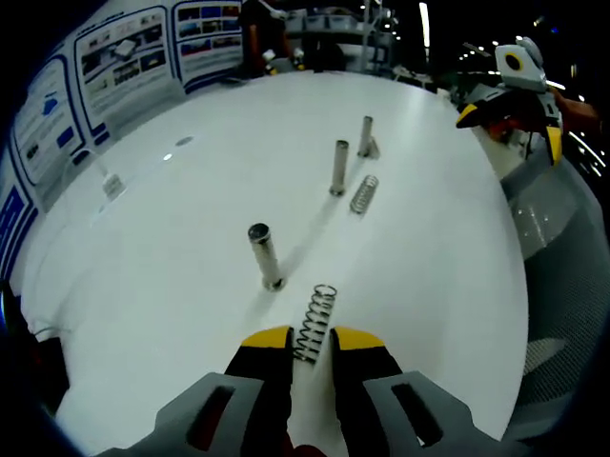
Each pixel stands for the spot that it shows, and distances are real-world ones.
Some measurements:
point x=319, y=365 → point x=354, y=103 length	22.8 in.
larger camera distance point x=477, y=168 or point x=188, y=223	Point x=477, y=168.
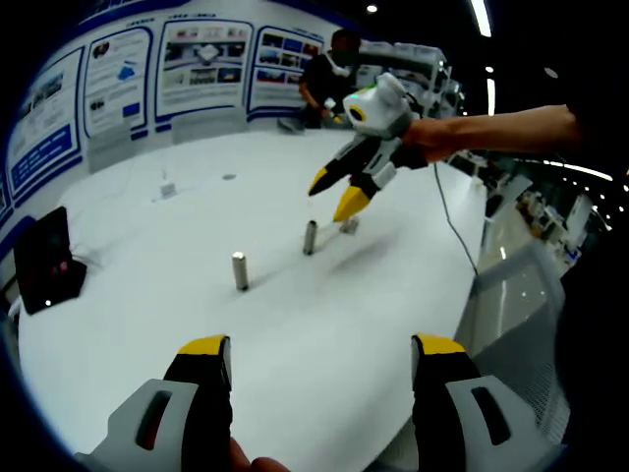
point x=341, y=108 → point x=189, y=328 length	64.5 in.
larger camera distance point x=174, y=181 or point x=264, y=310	Point x=174, y=181.
